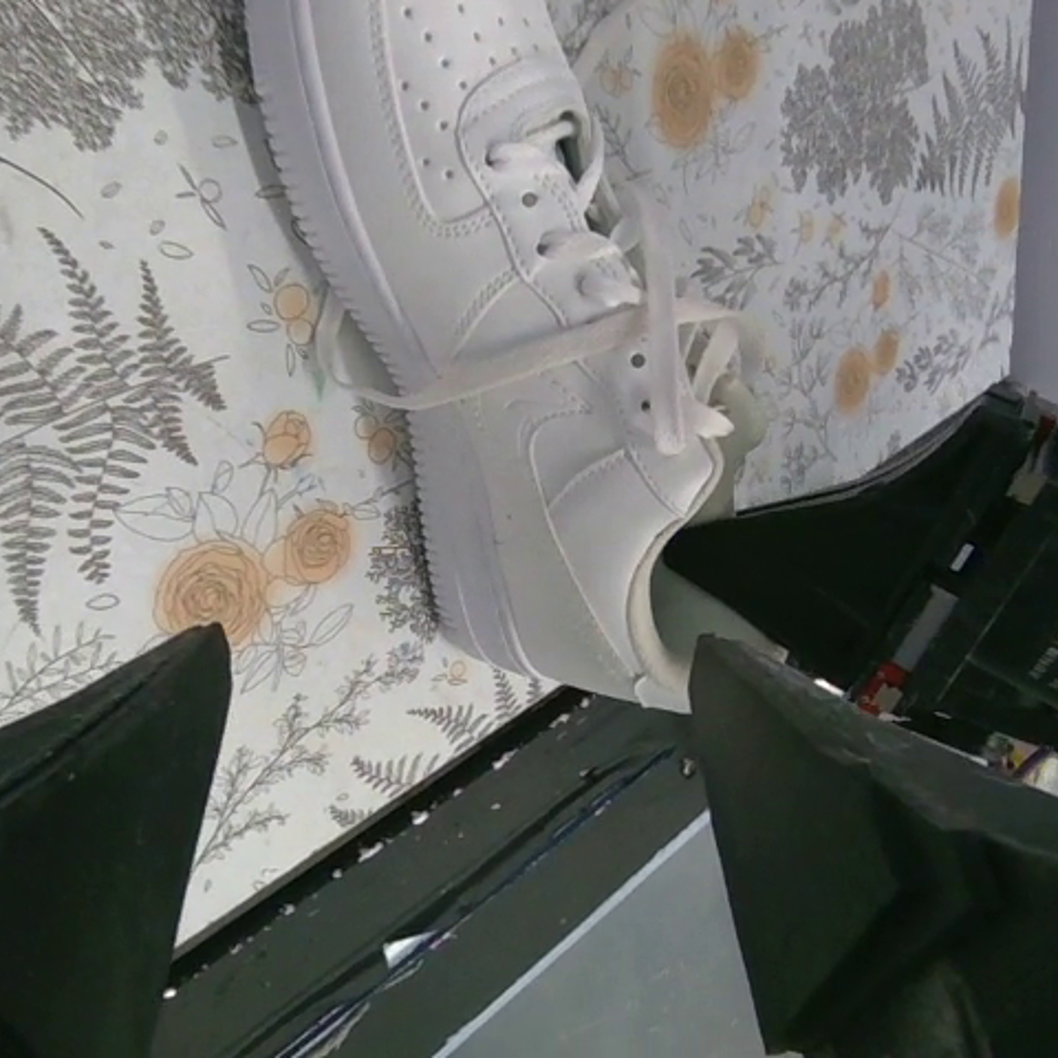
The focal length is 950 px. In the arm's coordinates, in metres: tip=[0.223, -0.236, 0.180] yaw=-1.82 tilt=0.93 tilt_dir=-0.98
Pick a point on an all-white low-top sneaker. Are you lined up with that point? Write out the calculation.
All-white low-top sneaker: pixel (563, 369)
Going straight down, the gripper lands at: (74, 502)
Error right in the picture ≈ 0.118 m
Error up in the picture ≈ 0.037 m
Picture right, in the arm's axes = (cos(yaw), sin(yaw)) = (cos(-1.82), sin(-1.82)) = (-0.247, -0.969)
Picture up, in the arm's axes = (-sin(yaw), cos(yaw)) = (0.969, -0.247)
Move = error right × picture right + error up × picture up = 0.118 × (-0.247, -0.969) + 0.037 × (0.969, -0.247) = (0.007, -0.123) m
New position = tip + move = (0.223, -0.236) + (0.007, -0.123) = (0.230, -0.359) m
Length of the move = √(0.007² + (-0.123)²) = 0.123 m
Lined up (within 0.02 m)? 0.123 ≥ 0.02, so no
